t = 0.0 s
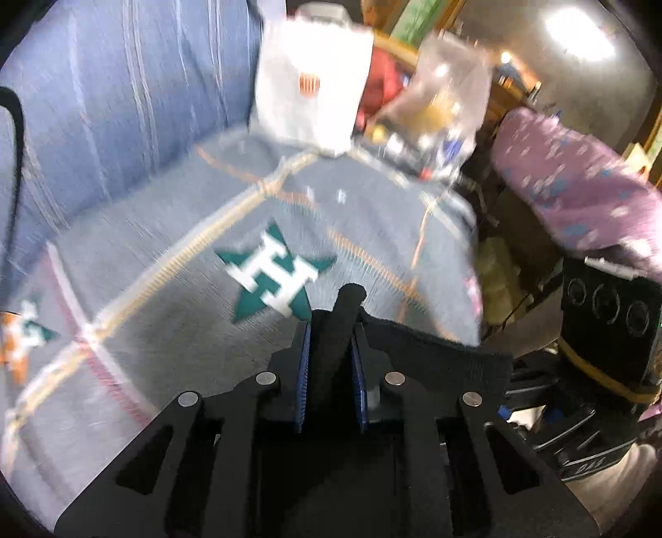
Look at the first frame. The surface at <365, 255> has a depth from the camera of 26.5 centimetres.
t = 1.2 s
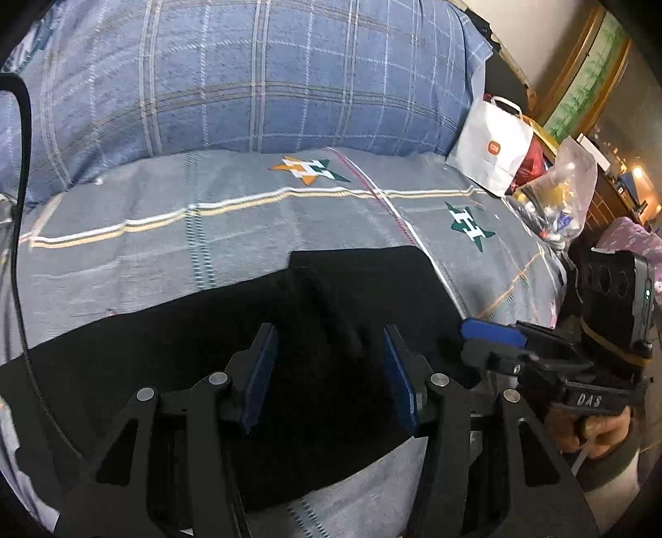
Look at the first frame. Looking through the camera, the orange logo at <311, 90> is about 31.1 centimetres away.
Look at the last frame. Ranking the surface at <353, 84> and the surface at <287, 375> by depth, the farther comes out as the surface at <353, 84>.
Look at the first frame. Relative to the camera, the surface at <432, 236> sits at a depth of 35.4 centimetres.
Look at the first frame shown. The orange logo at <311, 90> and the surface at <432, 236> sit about 28.5 centimetres from each other.
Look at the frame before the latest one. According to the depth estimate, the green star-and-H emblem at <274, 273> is 21.3 centimetres from the camera.
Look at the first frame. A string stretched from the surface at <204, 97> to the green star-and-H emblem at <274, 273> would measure 29.8 centimetres.
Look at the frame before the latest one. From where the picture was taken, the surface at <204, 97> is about 27.8 centimetres away.
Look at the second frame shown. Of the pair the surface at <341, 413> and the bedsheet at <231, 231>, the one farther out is the bedsheet at <231, 231>.
